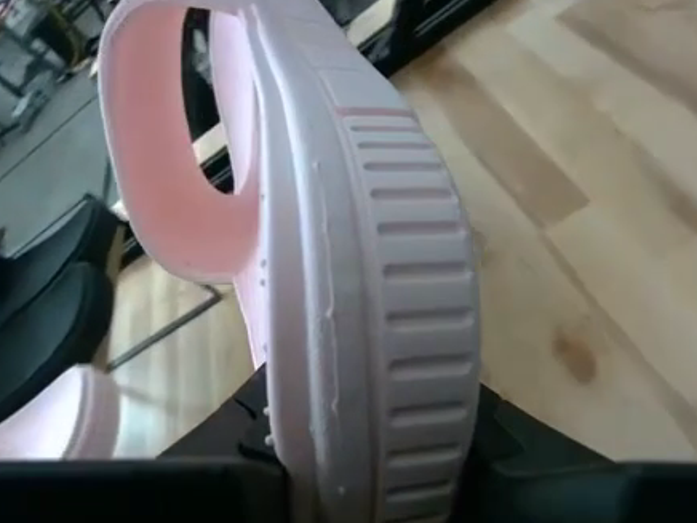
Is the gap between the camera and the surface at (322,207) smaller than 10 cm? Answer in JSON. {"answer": true}
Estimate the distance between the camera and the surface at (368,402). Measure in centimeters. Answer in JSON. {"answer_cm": 6.2}
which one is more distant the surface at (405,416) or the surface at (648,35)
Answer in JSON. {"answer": "surface at (648,35)"}
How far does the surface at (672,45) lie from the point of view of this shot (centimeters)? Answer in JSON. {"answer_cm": 42.7}
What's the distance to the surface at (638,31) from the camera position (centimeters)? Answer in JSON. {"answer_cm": 45.4}
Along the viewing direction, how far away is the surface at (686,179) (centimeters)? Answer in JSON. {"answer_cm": 35.8}
